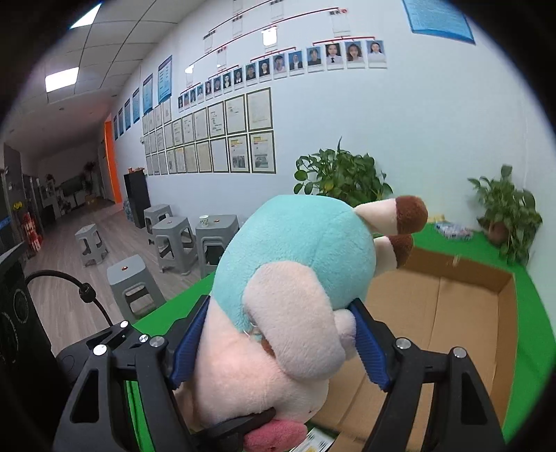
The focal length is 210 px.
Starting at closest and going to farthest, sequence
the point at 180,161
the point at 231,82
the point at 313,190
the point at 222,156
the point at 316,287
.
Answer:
1. the point at 316,287
2. the point at 313,190
3. the point at 231,82
4. the point at 222,156
5. the point at 180,161

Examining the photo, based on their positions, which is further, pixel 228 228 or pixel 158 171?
pixel 158 171

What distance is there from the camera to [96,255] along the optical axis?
2096 millimetres

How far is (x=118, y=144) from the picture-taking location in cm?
355.1

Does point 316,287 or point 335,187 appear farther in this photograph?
point 335,187

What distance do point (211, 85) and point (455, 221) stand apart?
2.221 metres

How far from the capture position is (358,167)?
1.021 metres

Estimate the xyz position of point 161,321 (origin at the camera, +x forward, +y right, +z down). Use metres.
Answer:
(0.441, -0.286, 0.197)

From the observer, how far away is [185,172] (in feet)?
7.434

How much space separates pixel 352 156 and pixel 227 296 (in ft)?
3.914

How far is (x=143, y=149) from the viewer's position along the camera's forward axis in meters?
2.762

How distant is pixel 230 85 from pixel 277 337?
1969 millimetres

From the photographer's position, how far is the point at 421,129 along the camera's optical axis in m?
0.867

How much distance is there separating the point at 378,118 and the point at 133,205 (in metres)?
3.569

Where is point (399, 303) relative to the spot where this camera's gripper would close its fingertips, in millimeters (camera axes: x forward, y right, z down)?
(224, 230, 84)

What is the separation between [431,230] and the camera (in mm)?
821

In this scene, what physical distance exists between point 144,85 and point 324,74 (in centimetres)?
300.6

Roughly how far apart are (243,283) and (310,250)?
34mm

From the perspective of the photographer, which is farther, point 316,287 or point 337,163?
point 337,163

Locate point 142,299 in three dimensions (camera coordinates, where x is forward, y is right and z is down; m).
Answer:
(1.475, -1.129, 0.487)

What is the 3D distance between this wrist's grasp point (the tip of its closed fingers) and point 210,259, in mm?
1744

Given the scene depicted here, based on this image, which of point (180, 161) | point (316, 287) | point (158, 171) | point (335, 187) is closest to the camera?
point (316, 287)

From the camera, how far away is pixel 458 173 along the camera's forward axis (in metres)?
0.832

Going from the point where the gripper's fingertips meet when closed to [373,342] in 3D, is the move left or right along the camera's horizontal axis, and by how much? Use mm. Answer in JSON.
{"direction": "right", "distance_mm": 38}

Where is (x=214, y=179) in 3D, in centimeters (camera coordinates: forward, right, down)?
(200.4, -64.3, -60.8)

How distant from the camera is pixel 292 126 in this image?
1335mm

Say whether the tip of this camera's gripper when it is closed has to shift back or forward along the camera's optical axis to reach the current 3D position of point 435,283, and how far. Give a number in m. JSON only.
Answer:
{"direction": "forward", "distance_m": 0.229}
